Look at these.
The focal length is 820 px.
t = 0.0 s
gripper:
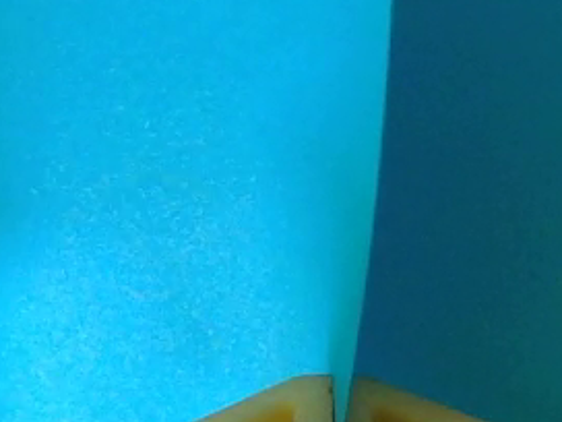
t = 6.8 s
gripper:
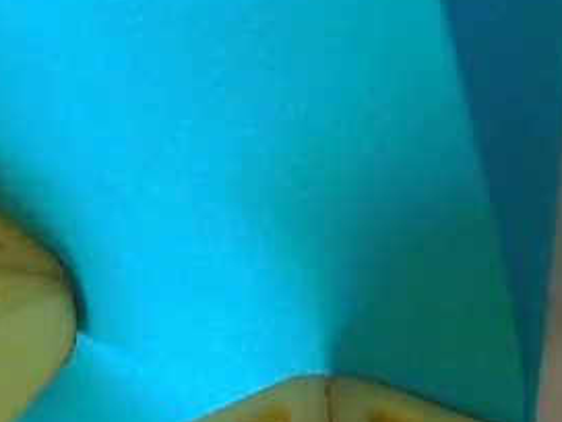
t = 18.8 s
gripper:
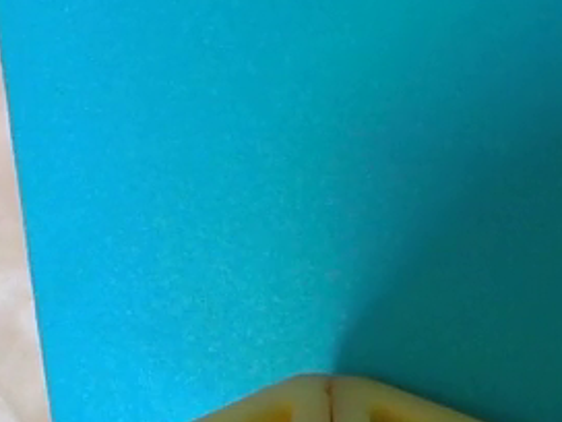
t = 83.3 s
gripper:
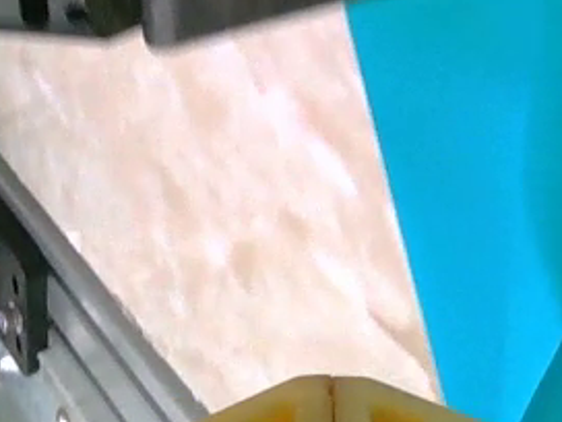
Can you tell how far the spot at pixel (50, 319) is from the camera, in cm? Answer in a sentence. Its depth is about 37.2cm.
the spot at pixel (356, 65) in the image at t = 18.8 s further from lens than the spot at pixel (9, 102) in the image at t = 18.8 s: No.
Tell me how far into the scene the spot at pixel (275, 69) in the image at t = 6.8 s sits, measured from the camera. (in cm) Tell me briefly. 8.0cm.
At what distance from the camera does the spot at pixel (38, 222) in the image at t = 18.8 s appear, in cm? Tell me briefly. About 12.6cm.
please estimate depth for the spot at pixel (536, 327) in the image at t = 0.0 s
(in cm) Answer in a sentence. The spot at pixel (536, 327) in the image at t = 0.0 s sits about 8.5cm away.
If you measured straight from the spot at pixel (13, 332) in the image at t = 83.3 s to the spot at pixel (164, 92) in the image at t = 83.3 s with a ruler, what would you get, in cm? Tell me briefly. Close to 20.0cm.
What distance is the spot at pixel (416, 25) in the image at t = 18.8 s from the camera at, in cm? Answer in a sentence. Its depth is about 7.4cm.
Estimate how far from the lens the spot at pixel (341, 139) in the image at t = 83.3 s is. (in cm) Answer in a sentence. It's 17.1cm away.
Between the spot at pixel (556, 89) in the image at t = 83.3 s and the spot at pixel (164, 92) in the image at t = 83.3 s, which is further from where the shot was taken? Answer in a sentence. The spot at pixel (164, 92) in the image at t = 83.3 s lies farther out.
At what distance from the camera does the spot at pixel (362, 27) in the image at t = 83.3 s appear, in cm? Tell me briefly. Close to 15.6cm.
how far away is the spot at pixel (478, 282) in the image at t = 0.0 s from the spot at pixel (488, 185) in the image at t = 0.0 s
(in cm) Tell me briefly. Somewhere around 1.1cm.
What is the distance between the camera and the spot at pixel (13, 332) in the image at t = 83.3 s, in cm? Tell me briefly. 38.4cm from the camera.
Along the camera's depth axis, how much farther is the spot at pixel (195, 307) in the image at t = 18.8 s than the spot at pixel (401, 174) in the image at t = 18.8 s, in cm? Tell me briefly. Around 2.7cm, I think.
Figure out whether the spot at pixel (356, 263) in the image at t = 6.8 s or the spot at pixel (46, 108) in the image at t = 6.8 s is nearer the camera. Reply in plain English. Closer: the spot at pixel (356, 263) in the image at t = 6.8 s
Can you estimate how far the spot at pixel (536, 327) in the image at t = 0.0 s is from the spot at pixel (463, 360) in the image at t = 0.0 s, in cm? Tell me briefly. Around 0.8cm.
